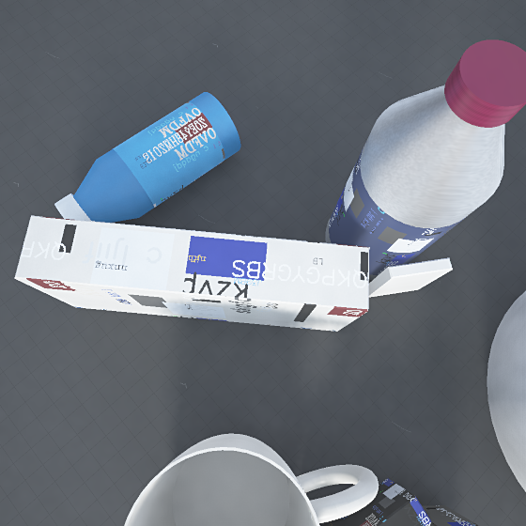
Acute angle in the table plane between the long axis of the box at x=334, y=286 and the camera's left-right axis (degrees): 5°
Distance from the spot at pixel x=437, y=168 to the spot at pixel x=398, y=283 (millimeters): 111mm
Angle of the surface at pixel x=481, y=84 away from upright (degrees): 90°
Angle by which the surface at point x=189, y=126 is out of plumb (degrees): 82°
